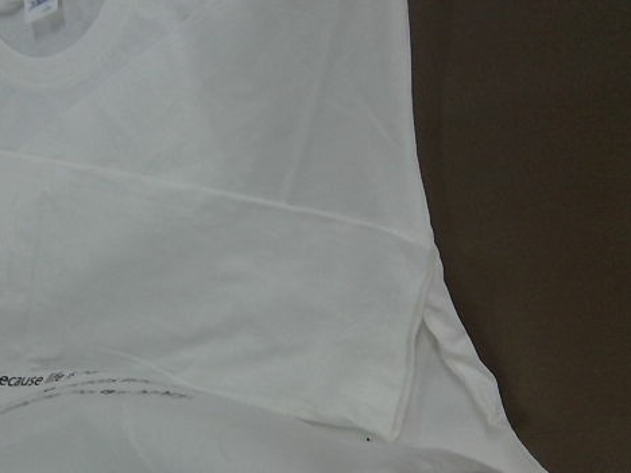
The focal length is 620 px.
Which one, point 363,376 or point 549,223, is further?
point 363,376

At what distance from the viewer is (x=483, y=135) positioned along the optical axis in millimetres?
357

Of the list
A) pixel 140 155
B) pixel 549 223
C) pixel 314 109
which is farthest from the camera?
pixel 140 155

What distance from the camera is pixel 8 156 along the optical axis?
0.468 m

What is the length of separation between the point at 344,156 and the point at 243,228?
82mm

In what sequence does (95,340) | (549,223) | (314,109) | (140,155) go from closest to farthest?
(549,223)
(314,109)
(140,155)
(95,340)

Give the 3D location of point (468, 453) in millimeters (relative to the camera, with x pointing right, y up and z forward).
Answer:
(91, -129, 377)

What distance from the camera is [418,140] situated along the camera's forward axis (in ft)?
1.208

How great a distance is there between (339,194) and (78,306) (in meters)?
0.223

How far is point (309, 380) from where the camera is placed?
40.5 centimetres

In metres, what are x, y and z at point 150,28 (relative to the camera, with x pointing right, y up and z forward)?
(-0.111, 0.140, 0.416)

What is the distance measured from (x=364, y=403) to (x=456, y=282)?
97 millimetres

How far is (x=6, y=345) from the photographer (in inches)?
19.33

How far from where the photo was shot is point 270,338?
41.1 cm

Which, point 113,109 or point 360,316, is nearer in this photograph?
point 360,316

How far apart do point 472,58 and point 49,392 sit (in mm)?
281

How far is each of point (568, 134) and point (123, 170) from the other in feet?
0.937

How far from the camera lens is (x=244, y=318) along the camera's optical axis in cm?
41.5

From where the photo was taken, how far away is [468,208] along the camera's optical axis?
1.192 ft

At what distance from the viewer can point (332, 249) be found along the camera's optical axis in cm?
39.1

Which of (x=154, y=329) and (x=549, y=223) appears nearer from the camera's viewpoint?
(x=549, y=223)

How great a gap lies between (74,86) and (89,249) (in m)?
0.119

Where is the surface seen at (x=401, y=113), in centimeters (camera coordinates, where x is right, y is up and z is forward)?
(4.9, 7.1, 36.7)
